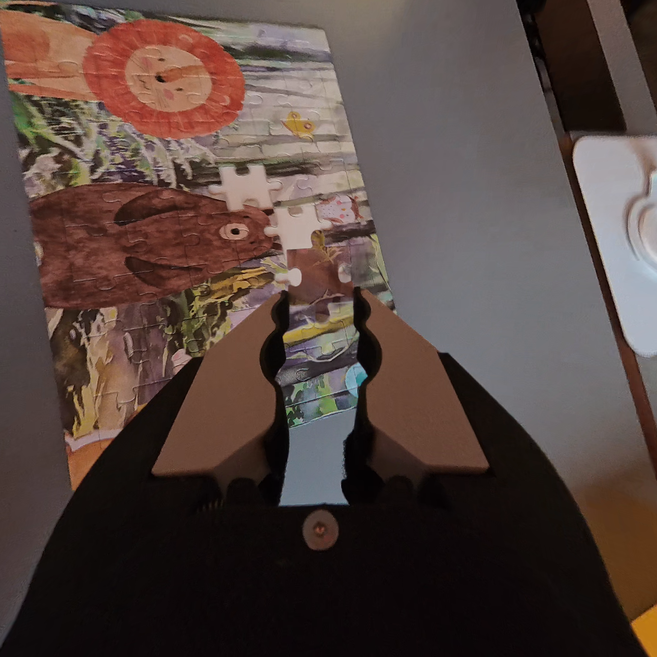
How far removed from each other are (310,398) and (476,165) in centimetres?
25.4

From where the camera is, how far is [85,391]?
0.170 metres

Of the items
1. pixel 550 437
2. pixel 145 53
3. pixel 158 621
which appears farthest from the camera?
pixel 550 437

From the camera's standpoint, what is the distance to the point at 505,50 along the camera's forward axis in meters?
0.300

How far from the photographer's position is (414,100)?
261mm

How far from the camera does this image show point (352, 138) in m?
0.238

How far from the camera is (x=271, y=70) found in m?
0.226

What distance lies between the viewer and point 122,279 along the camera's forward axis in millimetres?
182

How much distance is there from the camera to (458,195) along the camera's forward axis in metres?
0.261

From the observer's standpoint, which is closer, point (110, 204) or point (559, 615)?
point (559, 615)

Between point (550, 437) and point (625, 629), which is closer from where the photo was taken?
point (625, 629)

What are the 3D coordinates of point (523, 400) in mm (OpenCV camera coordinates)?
(162, 59, 255)

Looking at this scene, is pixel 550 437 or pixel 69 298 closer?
pixel 69 298

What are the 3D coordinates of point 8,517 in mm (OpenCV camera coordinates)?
(-163, 96, 155)

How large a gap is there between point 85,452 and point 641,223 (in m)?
0.509

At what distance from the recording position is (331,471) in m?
0.204

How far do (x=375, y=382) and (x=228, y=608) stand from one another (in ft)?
0.181

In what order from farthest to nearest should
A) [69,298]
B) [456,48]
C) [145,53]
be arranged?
[456,48]
[145,53]
[69,298]

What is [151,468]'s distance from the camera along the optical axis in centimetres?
6.4

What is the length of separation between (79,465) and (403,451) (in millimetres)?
187

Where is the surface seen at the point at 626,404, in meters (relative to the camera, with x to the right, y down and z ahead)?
(0.277, 0.069, 0.287)

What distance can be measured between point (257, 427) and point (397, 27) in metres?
0.361

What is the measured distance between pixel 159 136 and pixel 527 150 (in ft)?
1.063
